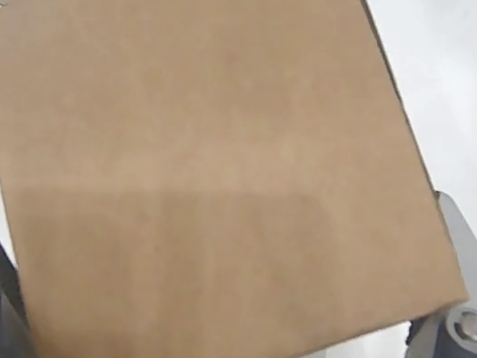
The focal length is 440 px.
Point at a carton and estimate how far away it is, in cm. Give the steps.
Location: (202, 157)
Edges: (1, 193), (396, 92)
Span in pixels = √((396 − 1)² + (193 − 92)²) = 408 px
Real span ≈ 8.2 cm
Depth = focal length × real span / span in pixels = 440 × 8.2 / 408 = 8.8 cm
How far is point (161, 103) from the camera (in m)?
0.085
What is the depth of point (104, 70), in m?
0.084
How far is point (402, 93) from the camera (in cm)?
18.9
